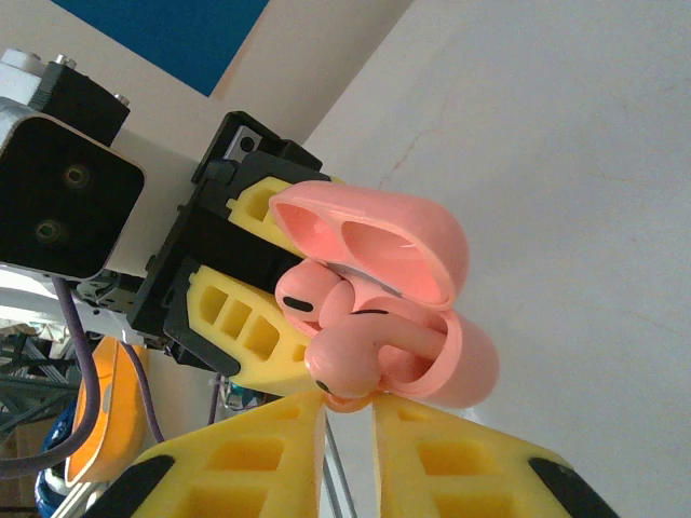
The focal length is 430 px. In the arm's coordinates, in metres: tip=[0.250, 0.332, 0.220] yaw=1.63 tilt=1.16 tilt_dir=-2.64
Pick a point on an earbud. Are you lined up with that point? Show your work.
Earbud: at (341, 356)
Where the gripper would land if it went straight down: (625, 462)
Offset right in the image ≈ 0.012 m (measured parallel to the ground, though from here the point appears left of the landing spot)
Offset up in the image ≈ 0.006 m
Image right, in the arm's axes = (cos(yaw), sin(yaw)) = (cos(1.63), sin(1.63)) = (-0.059, 0.998)
Image up, in the arm's axes = (-sin(yaw), cos(yaw)) = (-0.998, -0.059)
Move = offset right * image right + offset up * image up = 0.012 * (-0.059, 0.998) + 0.006 * (-0.998, -0.059) = (-0.007, 0.012) m
Goal = tip + move = (0.250, 0.332) + (-0.007, 0.012) = (0.243, 0.344) m
Length of the move = sqrt((-0.007)^2 + 0.012^2) = 0.014 m
Lined up (within 0.02 m)? 0.014 < 0.02, so yes
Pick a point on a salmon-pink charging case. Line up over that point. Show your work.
Salmon-pink charging case: at (396, 245)
Where the gripper would land if it went straight down: (625, 462)
Offset right in the image ≈ 0.024 m (measured parallel to the ground, though from here the point appears left of the landing spot)
Offset up in the image ≈ 0.029 m
Image right, in the arm's axes = (cos(yaw), sin(yaw)) = (cos(1.63), sin(1.63)) = (-0.059, 0.998)
Image up, in the arm's axes = (-sin(yaw), cos(yaw)) = (-0.998, -0.059)
Move = offset right * image right + offset up * image up = 0.024 * (-0.059, 0.998) + 0.029 * (-0.998, -0.059) = (-0.030, 0.022) m
Goal = tip + move = (0.250, 0.332) + (-0.030, 0.022) = (0.220, 0.354) m
Length of the move = sqrt((-0.030)^2 + 0.022^2) = 0.037 m
Already lined up (within 0.02 m)? 0.037 >= 0.02, so no
